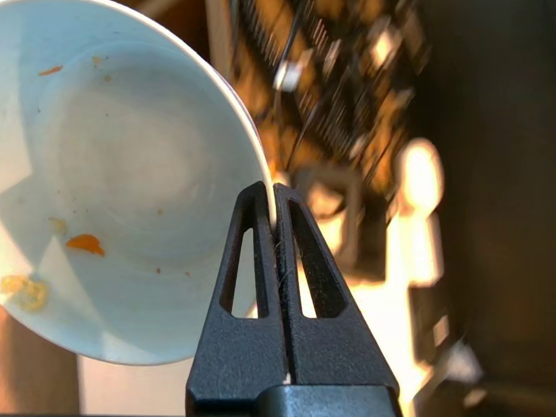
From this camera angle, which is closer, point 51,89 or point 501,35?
point 51,89

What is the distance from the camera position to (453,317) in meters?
0.595

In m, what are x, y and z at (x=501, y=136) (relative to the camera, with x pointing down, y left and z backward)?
(-0.105, -0.325, -0.609)

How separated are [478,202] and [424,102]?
0.182m

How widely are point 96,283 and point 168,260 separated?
0.112ft

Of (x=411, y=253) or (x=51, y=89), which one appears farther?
(x=411, y=253)

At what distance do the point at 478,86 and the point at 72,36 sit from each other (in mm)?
638

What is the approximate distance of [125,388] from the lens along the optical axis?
43.3cm

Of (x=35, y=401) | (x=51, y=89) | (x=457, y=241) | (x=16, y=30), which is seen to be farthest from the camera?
(x=457, y=241)

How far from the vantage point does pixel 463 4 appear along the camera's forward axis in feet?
2.124

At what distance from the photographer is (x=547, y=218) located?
0.572m

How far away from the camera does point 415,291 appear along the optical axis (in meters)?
0.531

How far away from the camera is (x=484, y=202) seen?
0.617m

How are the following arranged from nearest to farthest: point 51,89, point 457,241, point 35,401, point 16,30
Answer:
point 16,30 < point 51,89 < point 35,401 < point 457,241

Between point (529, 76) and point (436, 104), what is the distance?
12.4cm

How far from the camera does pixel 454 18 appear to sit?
2.150 feet

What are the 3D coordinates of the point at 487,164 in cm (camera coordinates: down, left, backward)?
(-6.5, -30.9, -61.8)

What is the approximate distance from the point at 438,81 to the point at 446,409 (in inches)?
19.17

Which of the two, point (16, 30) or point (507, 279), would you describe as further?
point (507, 279)

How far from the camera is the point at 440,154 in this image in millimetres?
658

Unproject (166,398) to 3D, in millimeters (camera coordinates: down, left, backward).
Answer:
(194, 114, -390)

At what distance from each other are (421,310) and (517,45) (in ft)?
1.341

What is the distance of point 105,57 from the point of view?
0.468 ft
